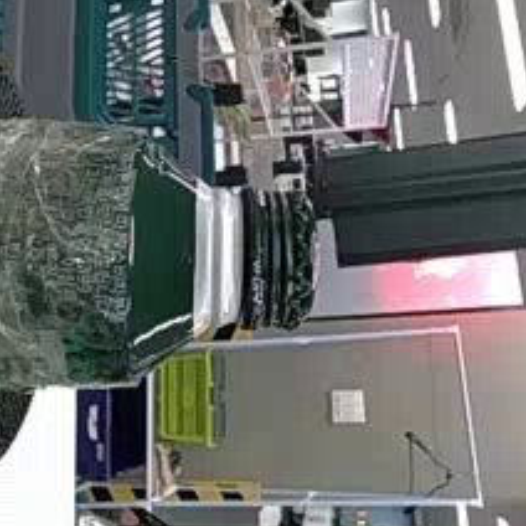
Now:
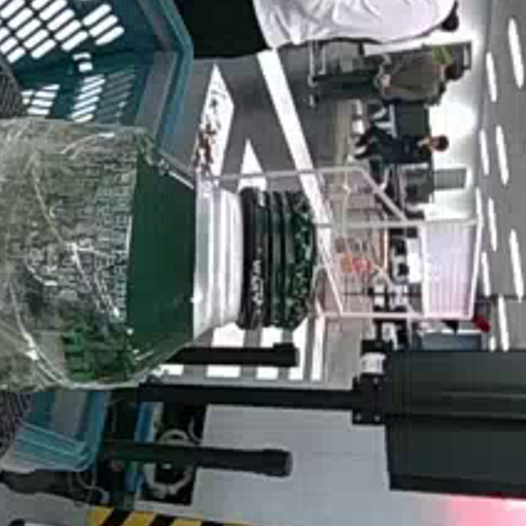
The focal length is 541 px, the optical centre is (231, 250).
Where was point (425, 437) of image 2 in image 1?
[364, 223]
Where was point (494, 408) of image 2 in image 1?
[416, 192]
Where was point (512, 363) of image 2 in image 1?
[427, 156]
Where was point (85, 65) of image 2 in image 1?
out of view
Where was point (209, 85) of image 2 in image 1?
out of view
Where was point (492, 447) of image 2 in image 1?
[413, 222]
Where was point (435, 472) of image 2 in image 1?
[371, 248]
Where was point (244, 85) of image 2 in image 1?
out of view
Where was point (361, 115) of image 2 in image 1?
out of view
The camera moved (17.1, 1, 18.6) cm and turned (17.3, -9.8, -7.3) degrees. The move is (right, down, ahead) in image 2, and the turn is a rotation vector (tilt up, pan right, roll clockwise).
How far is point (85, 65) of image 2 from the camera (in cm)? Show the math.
Same point in image 1: out of view, so can't triangulate
Estimated depth ≈ 61.9 cm
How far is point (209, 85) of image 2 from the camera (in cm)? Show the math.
Same point in image 1: out of view, so can't triangulate
Estimated depth ≈ 350.3 cm
